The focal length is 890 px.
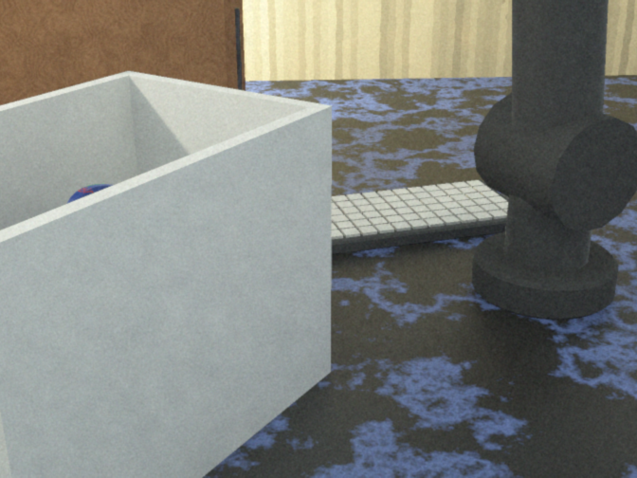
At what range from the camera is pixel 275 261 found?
2.013 feet

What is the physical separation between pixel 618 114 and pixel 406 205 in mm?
567

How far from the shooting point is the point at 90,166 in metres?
0.704

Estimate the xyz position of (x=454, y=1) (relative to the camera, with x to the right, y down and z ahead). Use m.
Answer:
(0.240, -0.419, 1.575)

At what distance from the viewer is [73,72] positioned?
0.884 meters

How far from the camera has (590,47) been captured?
2.372 feet

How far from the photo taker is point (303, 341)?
0.671 m

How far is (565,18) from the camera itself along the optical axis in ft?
2.324

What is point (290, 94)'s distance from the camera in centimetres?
152.5

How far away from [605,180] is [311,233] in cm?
27.9

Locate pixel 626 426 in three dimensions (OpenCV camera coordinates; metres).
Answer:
(0.224, 0.136, 0.652)

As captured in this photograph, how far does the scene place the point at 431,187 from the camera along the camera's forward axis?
1.059 meters

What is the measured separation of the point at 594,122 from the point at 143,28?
17.69 inches

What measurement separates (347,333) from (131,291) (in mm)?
312

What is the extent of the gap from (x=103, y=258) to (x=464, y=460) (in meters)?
0.295

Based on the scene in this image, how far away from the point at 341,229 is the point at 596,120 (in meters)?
0.303

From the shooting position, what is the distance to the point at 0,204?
63.9cm

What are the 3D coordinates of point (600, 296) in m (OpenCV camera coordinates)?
(0.251, 0.051, 0.797)
